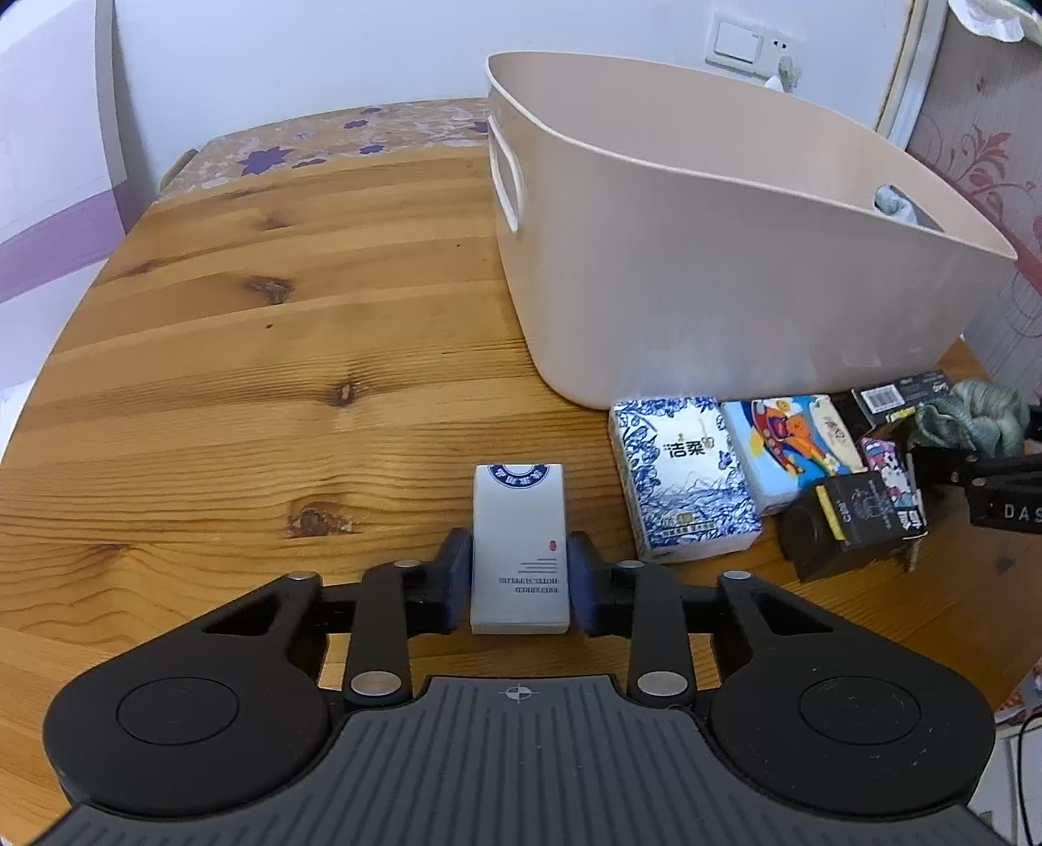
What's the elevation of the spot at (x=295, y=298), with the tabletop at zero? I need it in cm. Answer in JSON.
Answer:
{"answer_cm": 0.0}
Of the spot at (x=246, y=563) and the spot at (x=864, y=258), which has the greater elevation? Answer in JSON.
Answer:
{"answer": "spot at (x=864, y=258)"}
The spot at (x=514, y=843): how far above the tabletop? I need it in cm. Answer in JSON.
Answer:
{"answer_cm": 11.2}
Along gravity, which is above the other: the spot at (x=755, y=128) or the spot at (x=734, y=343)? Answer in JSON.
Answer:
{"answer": "spot at (x=755, y=128)"}
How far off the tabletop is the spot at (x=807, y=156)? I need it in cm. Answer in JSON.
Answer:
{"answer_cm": 7.3}
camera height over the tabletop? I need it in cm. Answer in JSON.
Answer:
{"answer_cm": 16.5}
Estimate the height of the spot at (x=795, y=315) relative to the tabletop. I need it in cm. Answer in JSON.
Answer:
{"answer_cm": 7.0}
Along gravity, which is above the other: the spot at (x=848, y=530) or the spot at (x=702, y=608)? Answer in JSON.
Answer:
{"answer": "spot at (x=702, y=608)"}
